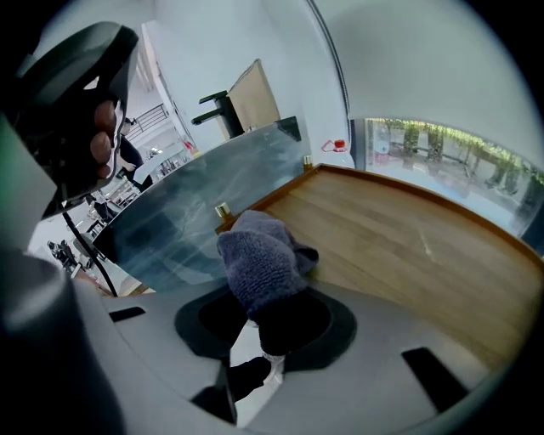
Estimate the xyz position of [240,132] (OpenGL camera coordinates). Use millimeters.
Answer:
(-111, 299, -421)

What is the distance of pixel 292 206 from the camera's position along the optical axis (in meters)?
0.230

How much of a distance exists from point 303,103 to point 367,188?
0.261m

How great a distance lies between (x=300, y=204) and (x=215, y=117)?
42.7 cm

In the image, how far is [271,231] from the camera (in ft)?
0.345

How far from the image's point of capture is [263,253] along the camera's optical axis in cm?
8.0

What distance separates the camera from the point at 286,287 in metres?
0.072

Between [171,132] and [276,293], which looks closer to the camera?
[276,293]

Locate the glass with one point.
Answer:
(184, 225)

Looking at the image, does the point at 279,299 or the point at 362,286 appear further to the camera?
the point at 362,286

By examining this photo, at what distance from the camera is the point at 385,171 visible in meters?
0.552

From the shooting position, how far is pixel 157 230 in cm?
18.7

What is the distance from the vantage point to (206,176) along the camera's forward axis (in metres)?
0.210

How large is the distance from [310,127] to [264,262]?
36.9 centimetres

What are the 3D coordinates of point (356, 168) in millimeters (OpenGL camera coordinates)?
(380, 200, -489)

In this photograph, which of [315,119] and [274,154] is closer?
[274,154]

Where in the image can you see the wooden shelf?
(399, 238)

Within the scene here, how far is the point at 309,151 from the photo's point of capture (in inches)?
13.51

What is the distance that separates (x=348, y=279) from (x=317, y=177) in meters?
0.231
